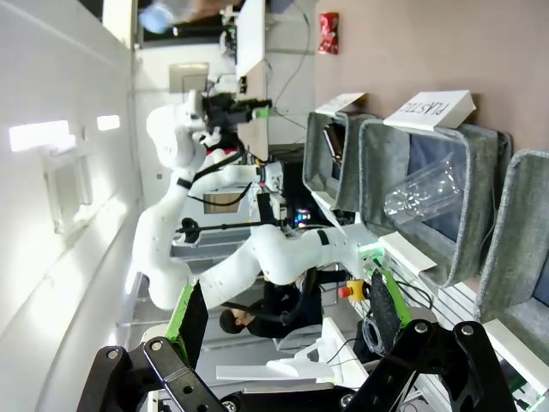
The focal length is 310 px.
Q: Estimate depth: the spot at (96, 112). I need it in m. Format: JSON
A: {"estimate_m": 2.996}
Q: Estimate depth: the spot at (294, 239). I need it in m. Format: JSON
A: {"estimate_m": 0.888}
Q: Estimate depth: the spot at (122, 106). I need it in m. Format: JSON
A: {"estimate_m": 3.962}
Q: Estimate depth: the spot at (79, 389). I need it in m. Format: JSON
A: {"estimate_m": 1.842}
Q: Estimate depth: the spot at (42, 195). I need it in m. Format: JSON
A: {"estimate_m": 1.833}
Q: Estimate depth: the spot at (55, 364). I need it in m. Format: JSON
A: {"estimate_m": 1.618}
